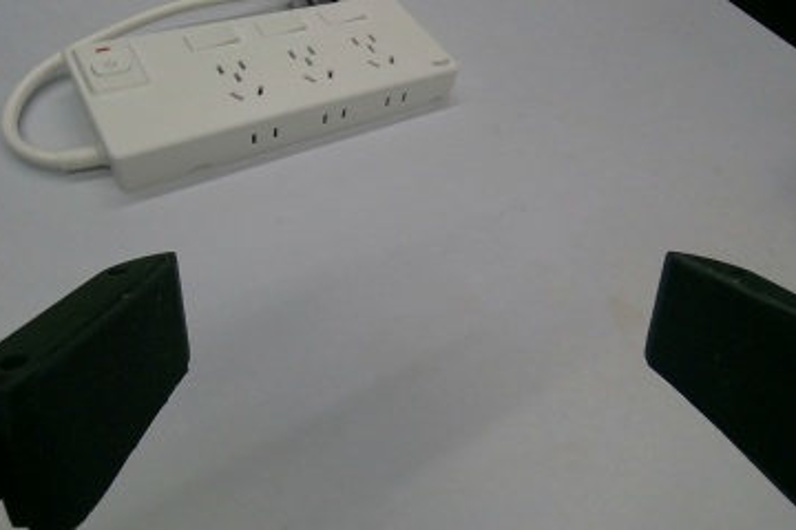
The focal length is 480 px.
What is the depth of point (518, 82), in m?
0.350
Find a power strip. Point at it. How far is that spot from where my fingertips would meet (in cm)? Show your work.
Where the fingertips would meet: at (427, 273), depth ≈ 11.2 cm
Power strip: at (206, 93), depth ≈ 25.3 cm
Forward = object depth - fingertip depth = 25.3 - 11.2 = 14.1 cm
Right of the fingertips ≈ -10.4 cm
Down from the fingertips ≈ -9.3 cm
Straight-line distance = √(forward² + right² + down²) = √(14.1² + (-10.4)² + (-9.3)²) = 19.8 cm
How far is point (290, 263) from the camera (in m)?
0.237
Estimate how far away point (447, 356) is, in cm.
22.8
